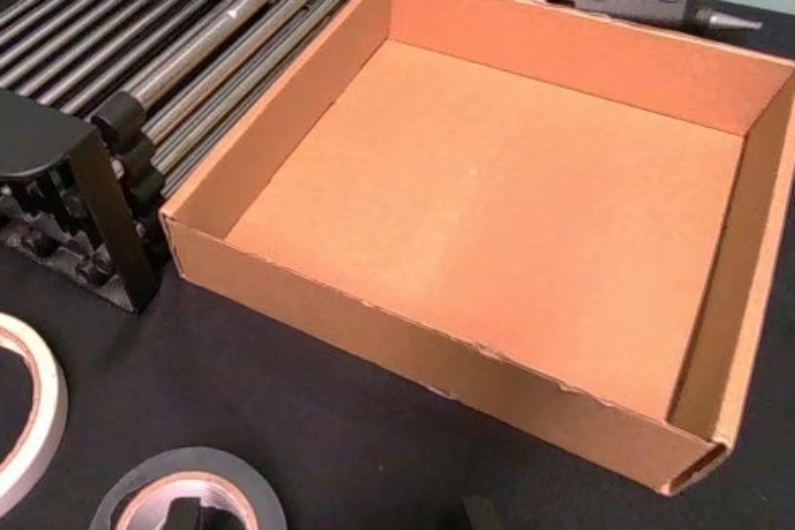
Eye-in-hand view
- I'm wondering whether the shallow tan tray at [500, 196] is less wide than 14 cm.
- no
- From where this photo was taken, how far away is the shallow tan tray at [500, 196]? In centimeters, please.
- about 28.7 cm
